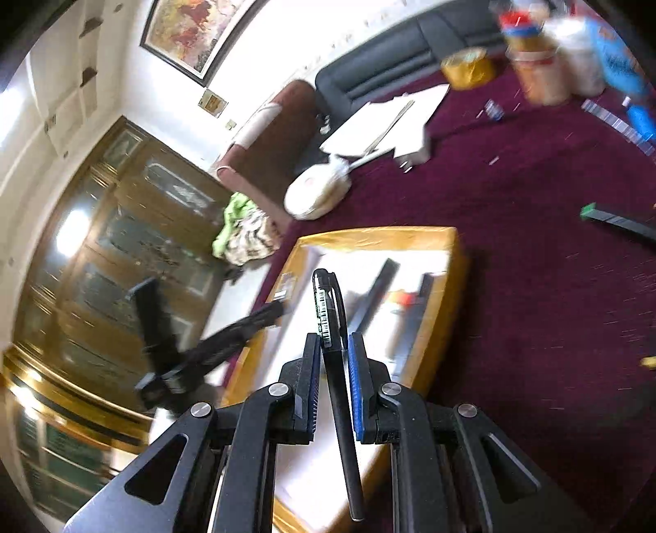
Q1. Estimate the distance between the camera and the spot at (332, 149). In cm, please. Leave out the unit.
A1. 49.8

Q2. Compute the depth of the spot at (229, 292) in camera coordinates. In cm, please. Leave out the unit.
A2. 274.2

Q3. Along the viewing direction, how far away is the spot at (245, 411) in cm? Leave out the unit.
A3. 6.5

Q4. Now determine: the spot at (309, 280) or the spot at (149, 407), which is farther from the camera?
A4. spot at (309, 280)

